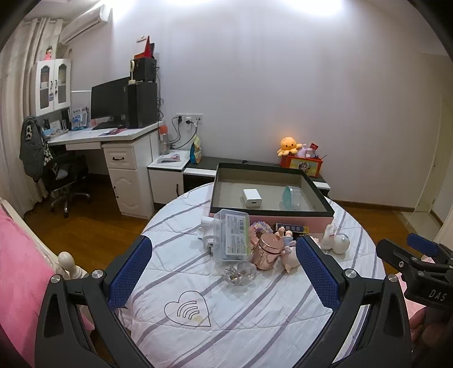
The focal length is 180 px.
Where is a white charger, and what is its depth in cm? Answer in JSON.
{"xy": [252, 198], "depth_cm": 42.8}
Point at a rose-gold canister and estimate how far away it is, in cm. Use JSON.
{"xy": [269, 247], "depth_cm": 26.4}
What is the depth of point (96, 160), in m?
1.762
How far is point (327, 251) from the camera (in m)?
0.304
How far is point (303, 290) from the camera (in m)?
0.233
